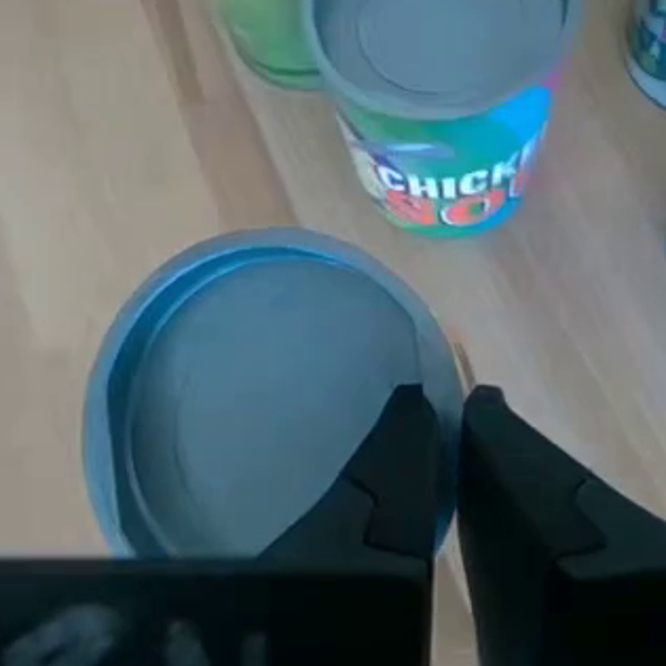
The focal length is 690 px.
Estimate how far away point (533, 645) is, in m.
0.067
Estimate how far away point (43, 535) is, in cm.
27.3
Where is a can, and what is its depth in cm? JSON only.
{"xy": [442, 11], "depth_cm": 15.6}
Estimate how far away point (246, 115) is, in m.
0.301
